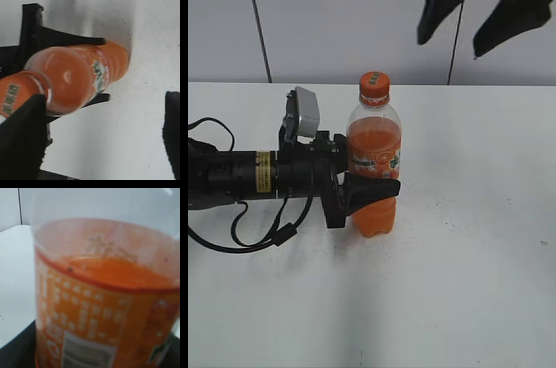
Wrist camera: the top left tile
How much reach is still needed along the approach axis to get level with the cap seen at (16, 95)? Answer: about 4.2 centimeters
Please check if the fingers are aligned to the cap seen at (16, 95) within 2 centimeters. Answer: nope
